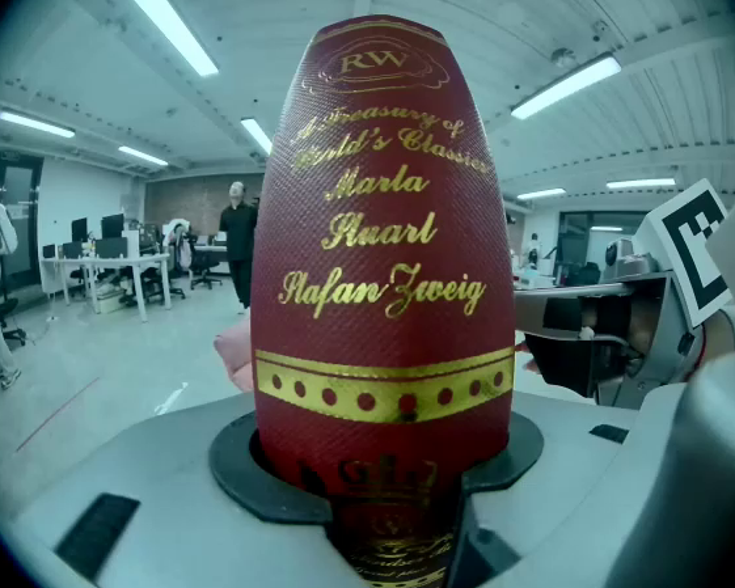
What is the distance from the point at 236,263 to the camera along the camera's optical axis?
2068 millimetres

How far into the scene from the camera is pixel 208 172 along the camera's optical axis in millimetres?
3309

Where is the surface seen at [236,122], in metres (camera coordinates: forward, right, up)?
(2.097, -2.046, 2.600)

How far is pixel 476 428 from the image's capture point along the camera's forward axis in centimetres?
4.8

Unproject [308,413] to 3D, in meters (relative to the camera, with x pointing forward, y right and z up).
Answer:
(0.049, -0.016, -0.033)

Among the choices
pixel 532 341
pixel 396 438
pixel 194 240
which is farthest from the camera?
pixel 194 240

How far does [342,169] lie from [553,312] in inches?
5.30

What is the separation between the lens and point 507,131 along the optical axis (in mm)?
1946

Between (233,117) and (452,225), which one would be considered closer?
(452,225)

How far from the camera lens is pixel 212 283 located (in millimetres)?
3343

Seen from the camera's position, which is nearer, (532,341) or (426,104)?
(426,104)

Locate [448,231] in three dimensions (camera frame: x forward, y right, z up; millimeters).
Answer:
(47, 21, 16)

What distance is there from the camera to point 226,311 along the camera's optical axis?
2358 mm

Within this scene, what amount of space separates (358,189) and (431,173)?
0.020 meters

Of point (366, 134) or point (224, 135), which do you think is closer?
point (366, 134)

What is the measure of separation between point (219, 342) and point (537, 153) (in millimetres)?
4604

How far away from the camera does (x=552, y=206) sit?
3.440 metres

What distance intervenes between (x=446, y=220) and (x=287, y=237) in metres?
0.044

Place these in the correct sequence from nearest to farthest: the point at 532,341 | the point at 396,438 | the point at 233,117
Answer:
the point at 396,438, the point at 532,341, the point at 233,117

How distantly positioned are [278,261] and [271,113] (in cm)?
345.0

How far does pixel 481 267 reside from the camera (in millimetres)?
50

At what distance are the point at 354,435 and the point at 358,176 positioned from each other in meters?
0.067

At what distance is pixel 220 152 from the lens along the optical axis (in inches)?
116.56
